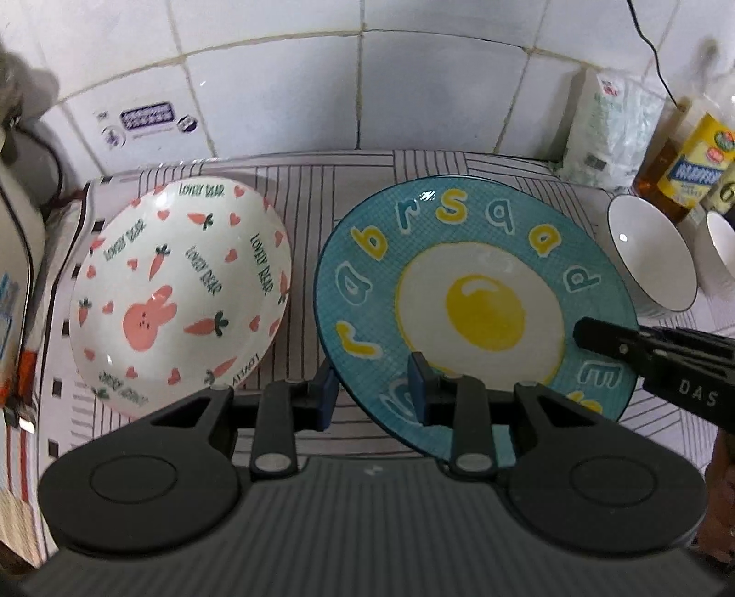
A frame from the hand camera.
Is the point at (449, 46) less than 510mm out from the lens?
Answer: yep
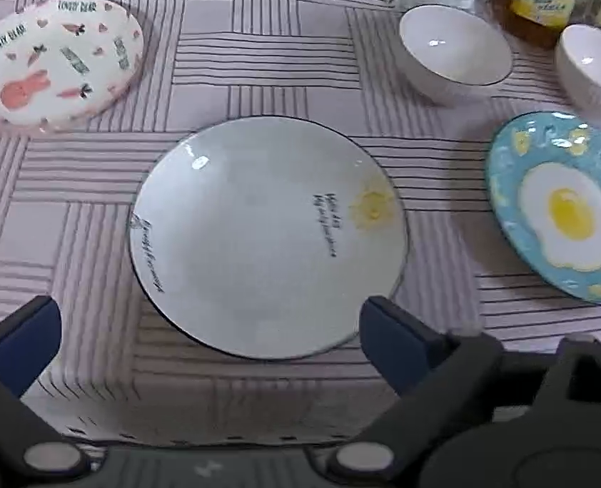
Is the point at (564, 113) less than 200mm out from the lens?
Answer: nope
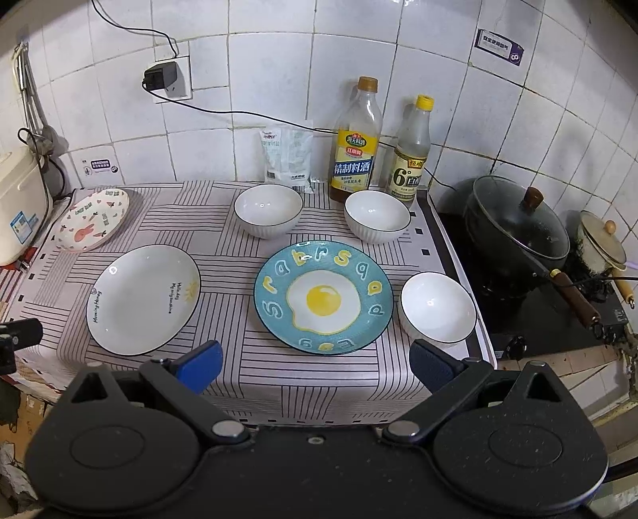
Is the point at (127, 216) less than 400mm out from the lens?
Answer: nope
